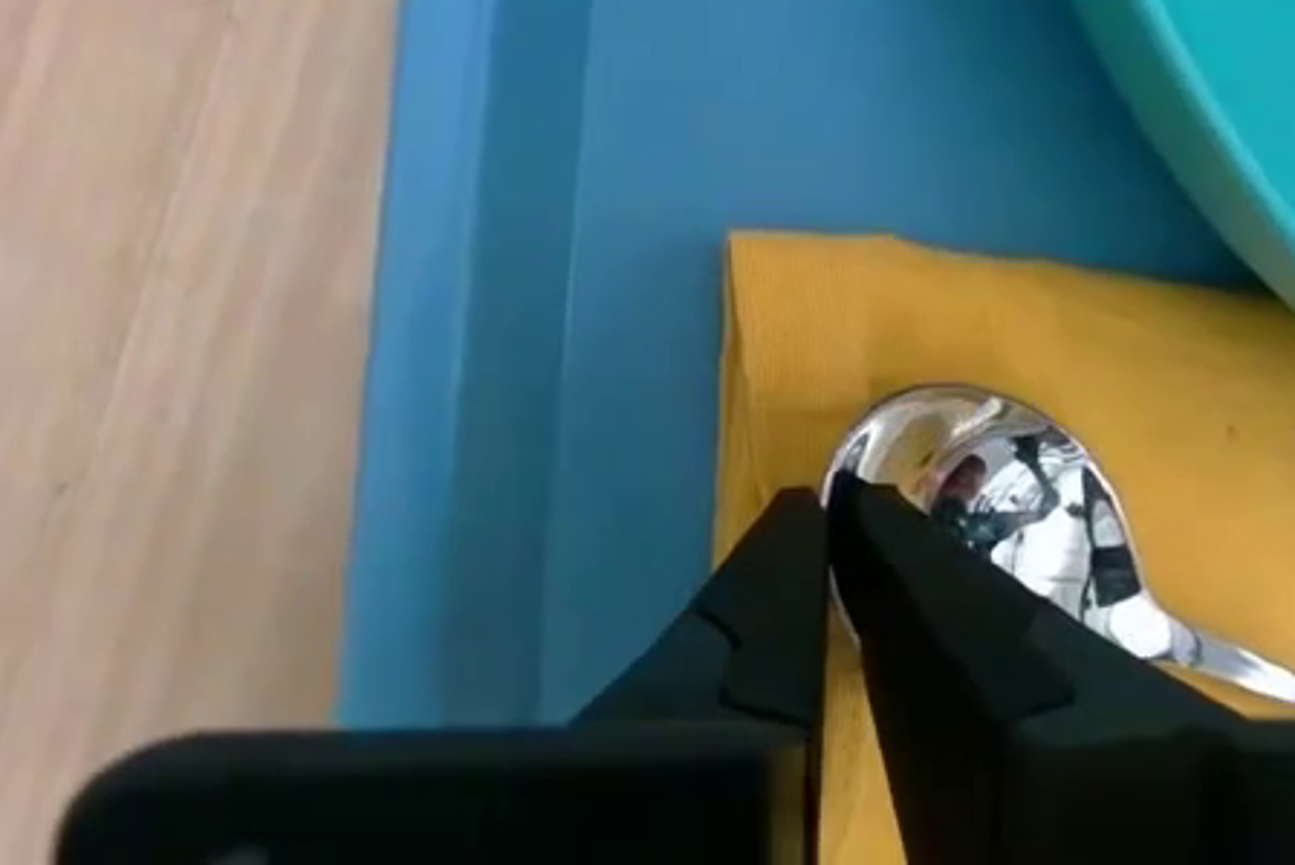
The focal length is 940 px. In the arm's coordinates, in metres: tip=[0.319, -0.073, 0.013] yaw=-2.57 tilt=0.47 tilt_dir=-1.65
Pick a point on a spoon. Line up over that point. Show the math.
Spoon: at (1021, 504)
Where the gripper would land: (794, 505)
Gap right in the picture ≈ 0.024 m
Gap up in the picture ≈ 0.001 m
Picture right, in the arm's axes = (cos(yaw), sin(yaw)) = (cos(-2.57), sin(-2.57)) = (-0.841, -0.541)
Picture up, in the arm's axes = (-sin(yaw), cos(yaw)) = (0.541, -0.841)
Move = gap right * picture right + gap up * picture up = 0.024 * (-0.841, -0.541) + 0.001 * (0.541, -0.841) = (-0.020, -0.014) m
Goal = tip + move = (0.319, -0.073) + (-0.020, -0.014) = (0.299, -0.087) m
Distance to move = sqrt((-0.020)^2 + (-0.014)^2) = 0.024 m
Lined up before moving (within 0.02 m)? 0.024 >= 0.02, so no
